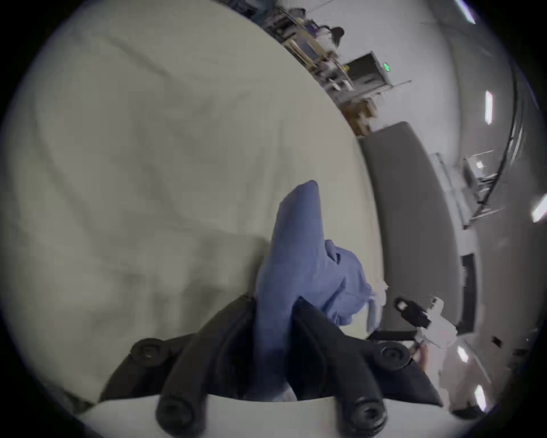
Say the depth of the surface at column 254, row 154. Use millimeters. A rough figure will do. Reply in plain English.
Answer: It's roughly 258 mm from the lens.
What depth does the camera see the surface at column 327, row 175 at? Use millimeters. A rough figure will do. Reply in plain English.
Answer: Depth: 469 mm.
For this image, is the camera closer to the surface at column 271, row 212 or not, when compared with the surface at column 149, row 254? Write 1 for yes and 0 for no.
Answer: 0
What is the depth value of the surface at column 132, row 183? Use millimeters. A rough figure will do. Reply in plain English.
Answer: Its depth is about 123 mm.
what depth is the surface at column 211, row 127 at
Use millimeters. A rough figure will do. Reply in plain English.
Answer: Close to 202 mm.
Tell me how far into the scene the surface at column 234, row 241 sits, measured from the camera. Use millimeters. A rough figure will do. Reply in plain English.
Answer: Roughly 203 mm.
